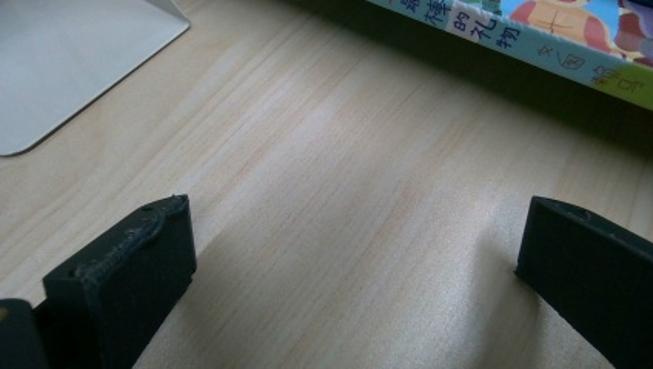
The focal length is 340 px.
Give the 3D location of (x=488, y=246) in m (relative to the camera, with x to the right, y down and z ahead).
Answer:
(0.048, 0.018, 0.098)

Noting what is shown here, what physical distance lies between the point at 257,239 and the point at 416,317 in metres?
0.05

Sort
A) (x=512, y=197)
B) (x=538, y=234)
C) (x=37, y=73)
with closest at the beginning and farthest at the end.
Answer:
(x=538, y=234), (x=512, y=197), (x=37, y=73)

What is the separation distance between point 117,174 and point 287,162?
2.21 inches

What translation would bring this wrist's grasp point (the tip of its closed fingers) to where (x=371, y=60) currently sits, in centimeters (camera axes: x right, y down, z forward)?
(0.9, -5.7, 2.0)

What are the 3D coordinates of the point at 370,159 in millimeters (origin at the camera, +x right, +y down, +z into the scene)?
(15, -9, 112)

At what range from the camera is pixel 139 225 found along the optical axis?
0.217 feet

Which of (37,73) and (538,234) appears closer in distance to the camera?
(538,234)

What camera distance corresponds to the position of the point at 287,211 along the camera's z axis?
0.10 meters

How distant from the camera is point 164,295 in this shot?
70 mm

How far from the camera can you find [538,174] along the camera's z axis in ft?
0.36

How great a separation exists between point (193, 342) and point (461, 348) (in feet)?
0.23

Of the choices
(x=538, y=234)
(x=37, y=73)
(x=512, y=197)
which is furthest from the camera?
(x=37, y=73)

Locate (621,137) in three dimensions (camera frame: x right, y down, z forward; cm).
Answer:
(10.3, -1.6, 11.6)

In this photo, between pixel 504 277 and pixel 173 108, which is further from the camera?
pixel 173 108

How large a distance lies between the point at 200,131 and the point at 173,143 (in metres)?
0.01

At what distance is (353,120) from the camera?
0.393ft

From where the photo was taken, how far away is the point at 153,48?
0.440ft

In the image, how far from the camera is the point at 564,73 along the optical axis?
91 millimetres

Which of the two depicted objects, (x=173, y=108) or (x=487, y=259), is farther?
(x=173, y=108)

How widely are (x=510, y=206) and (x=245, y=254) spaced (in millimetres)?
83

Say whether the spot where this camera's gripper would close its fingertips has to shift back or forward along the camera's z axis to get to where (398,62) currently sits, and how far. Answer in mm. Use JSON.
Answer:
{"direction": "forward", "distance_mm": 19}

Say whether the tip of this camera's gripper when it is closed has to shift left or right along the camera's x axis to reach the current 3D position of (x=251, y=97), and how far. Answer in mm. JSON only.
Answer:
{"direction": "left", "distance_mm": 37}

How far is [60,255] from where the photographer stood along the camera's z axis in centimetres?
9.8

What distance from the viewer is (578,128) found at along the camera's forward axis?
118mm

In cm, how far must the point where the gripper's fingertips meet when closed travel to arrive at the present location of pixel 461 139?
4.4

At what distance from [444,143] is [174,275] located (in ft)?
0.30
